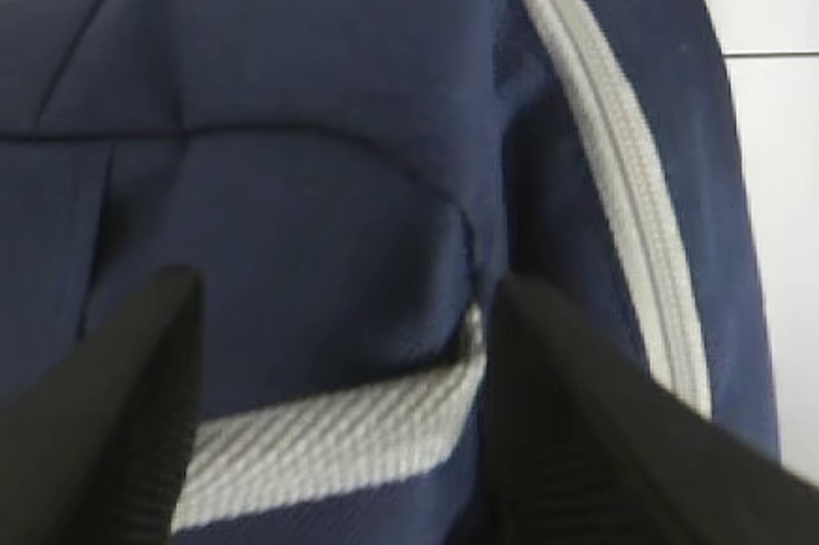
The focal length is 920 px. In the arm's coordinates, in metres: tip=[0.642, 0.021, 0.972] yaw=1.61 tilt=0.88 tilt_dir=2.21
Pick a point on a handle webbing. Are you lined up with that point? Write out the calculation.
Handle webbing: pixel (324, 457)
Going straight down, the gripper lands at: (284, 371)
Gap right in the picture ~ 0.001 m
Gap up in the picture ~ -0.010 m
Picture right, in the arm's axes = (cos(yaw), sin(yaw)) = (cos(1.61), sin(1.61)) = (-0.039, 0.999)
Picture up, in the arm's axes = (-sin(yaw), cos(yaw)) = (-0.999, -0.039)
Move = gap right * picture right + gap up * picture up = 0.001 * (-0.039, 0.999) + (-0.010) * (-0.999, -0.039) = (0.010, 0.001) m
New position = tip + move = (0.642, 0.021) + (0.010, 0.001) = (0.652, 0.022) m
Distance to move = sqrt(0.010**2 + 0.001**2) = 0.010 m
Lined up (within 0.02 m)? 0.010 < 0.02, so yes
